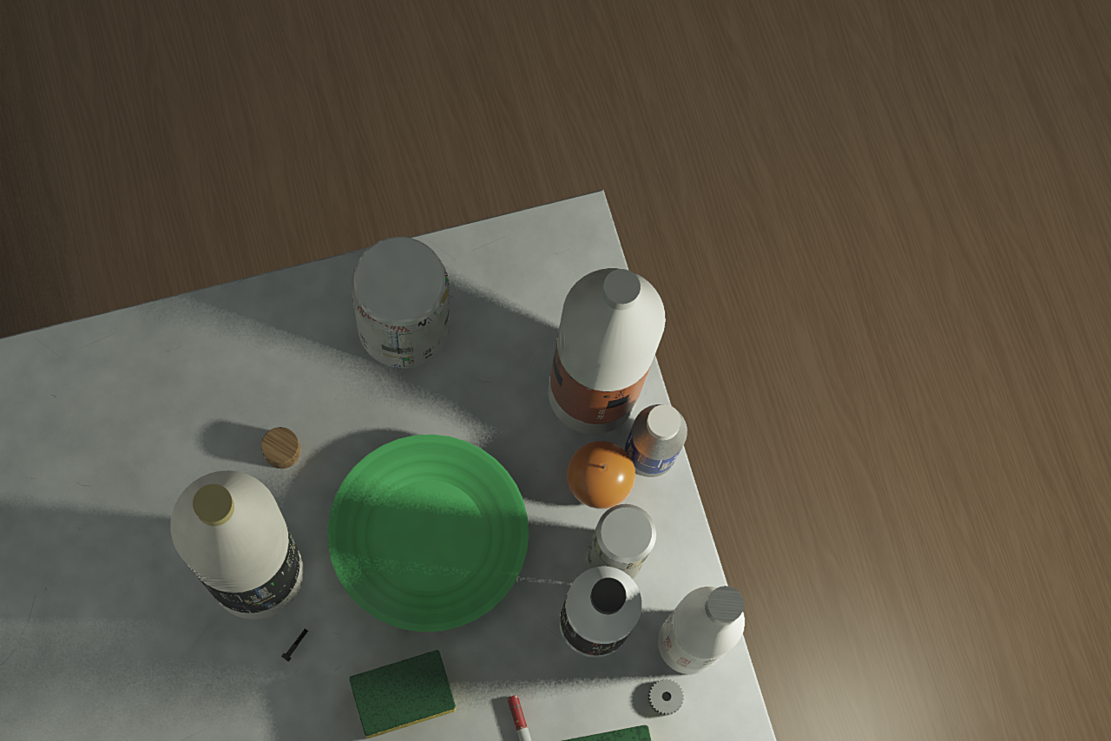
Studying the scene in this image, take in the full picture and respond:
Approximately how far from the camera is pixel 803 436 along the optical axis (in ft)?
7.771

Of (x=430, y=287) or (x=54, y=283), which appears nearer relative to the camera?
(x=430, y=287)

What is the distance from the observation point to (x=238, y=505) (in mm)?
1374

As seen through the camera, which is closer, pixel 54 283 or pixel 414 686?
pixel 414 686

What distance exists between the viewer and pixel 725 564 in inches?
91.05

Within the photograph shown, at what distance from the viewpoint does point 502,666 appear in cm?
163.1

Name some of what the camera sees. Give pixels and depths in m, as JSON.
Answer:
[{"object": "cylinder", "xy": [280, 448], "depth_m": 1.654}, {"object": "can", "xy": [622, 540], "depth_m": 1.535}]

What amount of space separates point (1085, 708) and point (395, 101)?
1246mm

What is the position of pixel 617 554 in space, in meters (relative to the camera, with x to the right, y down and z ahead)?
(0.054, 0.161, 1.532)

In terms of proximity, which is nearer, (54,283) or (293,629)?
(293,629)

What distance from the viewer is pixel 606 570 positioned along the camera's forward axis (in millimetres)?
1543

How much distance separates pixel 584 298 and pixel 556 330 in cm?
27.0

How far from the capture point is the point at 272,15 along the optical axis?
98.51 inches

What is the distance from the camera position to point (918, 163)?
8.176ft

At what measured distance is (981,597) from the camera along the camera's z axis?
7.608 ft

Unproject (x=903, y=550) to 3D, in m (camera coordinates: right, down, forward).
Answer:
(0.463, 0.240, 2.331)

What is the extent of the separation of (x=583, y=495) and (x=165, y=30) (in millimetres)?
1190

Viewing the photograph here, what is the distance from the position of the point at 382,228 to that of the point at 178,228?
27.9 cm
